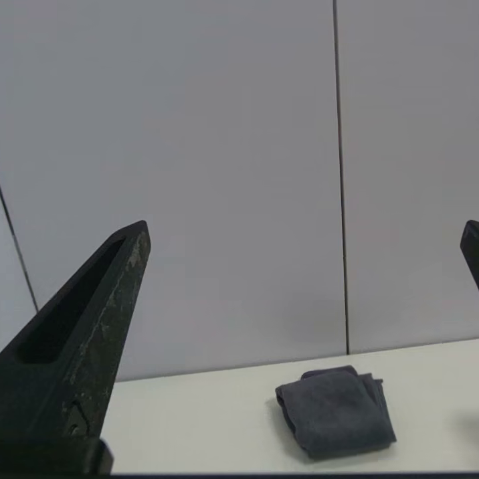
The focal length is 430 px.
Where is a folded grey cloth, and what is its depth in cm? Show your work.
Location: (336, 409)
Opposite edges: (287, 424), (385, 401)
Apparent size = sqrt((385 - 287)^2 + (424 - 401)^2) = 101 px
True size: about 11.7 cm
Depth = focal length * true size / apparent size = 430 * 11.7 / 101 = 49.8 cm
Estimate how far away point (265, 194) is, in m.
0.53
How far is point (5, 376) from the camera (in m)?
0.07
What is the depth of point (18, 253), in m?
0.53
